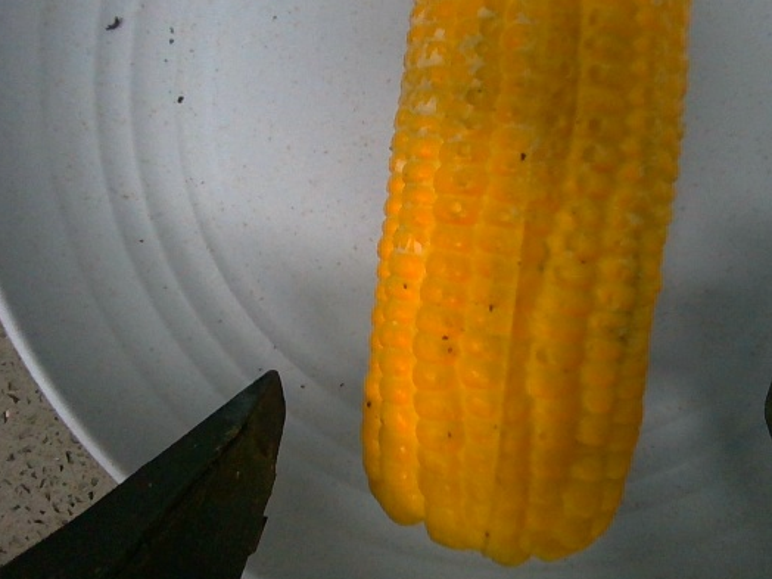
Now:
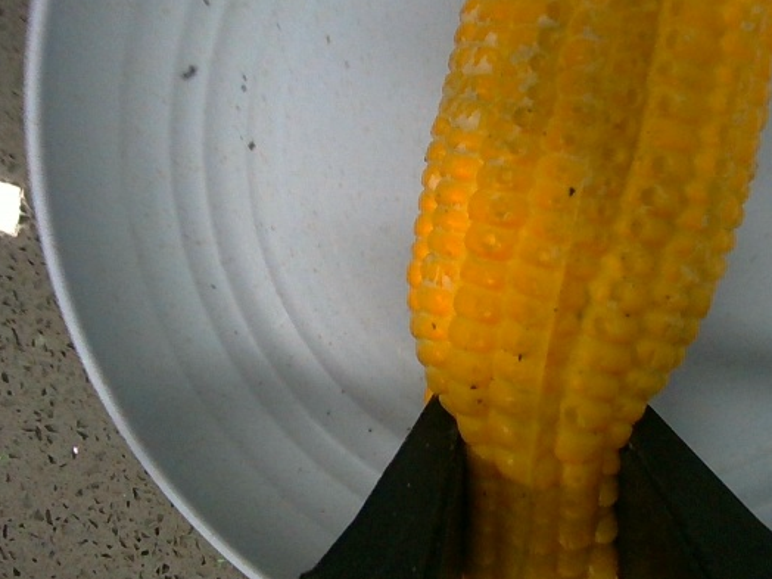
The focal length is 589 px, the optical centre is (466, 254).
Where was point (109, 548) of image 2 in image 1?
[42, 514]
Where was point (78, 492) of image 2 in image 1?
[10, 457]
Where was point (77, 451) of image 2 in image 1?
[8, 414]
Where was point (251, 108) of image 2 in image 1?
[179, 61]
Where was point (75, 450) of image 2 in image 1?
[7, 413]
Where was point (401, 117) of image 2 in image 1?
[330, 70]
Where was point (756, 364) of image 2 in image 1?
[688, 315]
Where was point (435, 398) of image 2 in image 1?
on the gripper
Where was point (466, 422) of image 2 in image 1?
moved
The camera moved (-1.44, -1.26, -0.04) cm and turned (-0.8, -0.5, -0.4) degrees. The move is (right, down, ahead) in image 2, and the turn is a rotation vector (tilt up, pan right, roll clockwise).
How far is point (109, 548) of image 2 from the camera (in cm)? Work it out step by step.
Match in image 1: (42, 514)
Lens distortion: small
With the camera's turn undone = (42, 514) rotated by (0.8, 0.5, 0.4) degrees = (51, 500)
Parallax in x = 51 − 109 = -58 px
Pixels from centre = 51 − 466 = -415 px
Depth = (focal length × move right − pixels from centre × move ahead) ÷ parallax = (589 × (-1.44) − (-415) × (-0.04)) ÷ (-58) = (-848.16 − 16.6) ÷ (-58) = -864.76 ÷ (-58) = 14.9 cm
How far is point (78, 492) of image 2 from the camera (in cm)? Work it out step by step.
Match in image 1: (10, 457)
Lens distortion: small
With the camera's turn undone = (10, 457) rotated by (0.8, 0.5, 0.4) degrees = (19, 443)
Parallax in x = 19 − 78 = -59 px
Pixels from centre = 19 − 466 = -447 px
Depth = (focal length × move right − pixels from centre × move ahead) ÷ parallax = (589 × (-1.44) − (-447) × (-0.04)) ÷ (-59) = (-848.16 − 17.88) ÷ (-59) = -866.04 ÷ (-59) = 14.7 cm
